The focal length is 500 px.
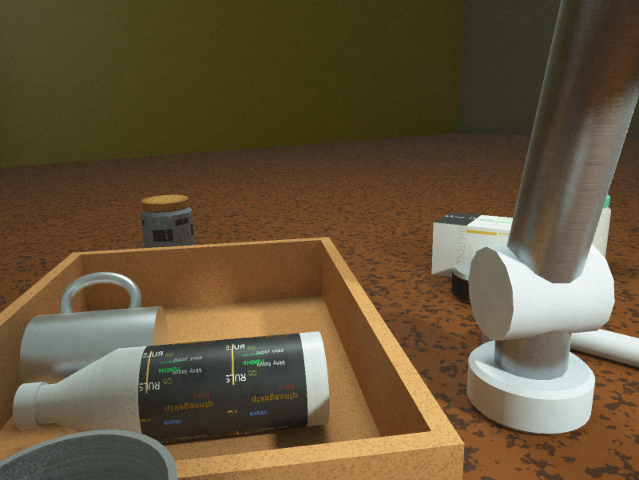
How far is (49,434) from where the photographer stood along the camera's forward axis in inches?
14.57

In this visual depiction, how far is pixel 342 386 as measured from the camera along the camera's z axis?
424 mm

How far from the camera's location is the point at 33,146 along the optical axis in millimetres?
2349

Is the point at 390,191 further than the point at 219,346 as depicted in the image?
Yes

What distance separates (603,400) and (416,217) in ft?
2.25

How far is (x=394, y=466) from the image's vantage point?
23.5 cm

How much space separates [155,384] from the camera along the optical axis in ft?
1.08

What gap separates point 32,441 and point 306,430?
198mm

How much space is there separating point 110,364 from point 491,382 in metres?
0.27

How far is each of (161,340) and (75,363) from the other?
2.67 inches

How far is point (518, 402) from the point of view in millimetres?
355

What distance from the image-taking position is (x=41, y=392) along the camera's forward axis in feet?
1.12

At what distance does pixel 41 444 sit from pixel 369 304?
0.861 ft

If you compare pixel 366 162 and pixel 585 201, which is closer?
pixel 585 201

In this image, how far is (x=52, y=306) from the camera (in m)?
0.48

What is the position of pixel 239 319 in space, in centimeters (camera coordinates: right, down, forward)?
(-9.0, 8.9, 56.2)

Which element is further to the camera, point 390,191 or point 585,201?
point 390,191

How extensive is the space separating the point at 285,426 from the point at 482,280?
17.9cm

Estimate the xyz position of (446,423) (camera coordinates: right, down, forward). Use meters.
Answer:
(0.064, 0.092, 0.253)

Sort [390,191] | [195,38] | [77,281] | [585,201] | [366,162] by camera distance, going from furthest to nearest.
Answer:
[195,38] → [366,162] → [390,191] → [77,281] → [585,201]

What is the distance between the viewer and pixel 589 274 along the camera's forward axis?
0.35 m

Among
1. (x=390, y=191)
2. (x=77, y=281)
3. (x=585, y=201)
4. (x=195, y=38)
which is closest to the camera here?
(x=585, y=201)

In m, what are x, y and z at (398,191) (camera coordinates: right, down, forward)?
(0.216, -0.133, 1.382)
